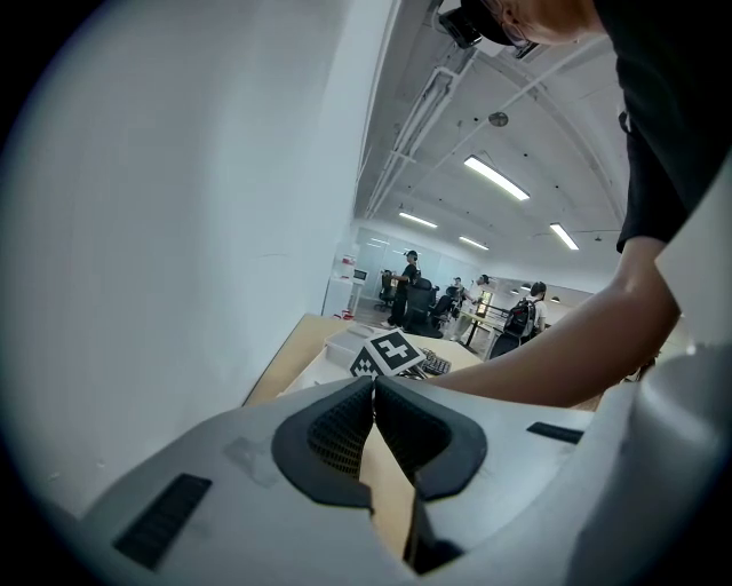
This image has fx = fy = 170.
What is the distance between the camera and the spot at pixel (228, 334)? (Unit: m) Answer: Depth: 0.22 metres.
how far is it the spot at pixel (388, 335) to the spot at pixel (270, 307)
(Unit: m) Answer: Best guess: 0.30 metres.
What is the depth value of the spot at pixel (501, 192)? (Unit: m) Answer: 2.97 metres from the camera.
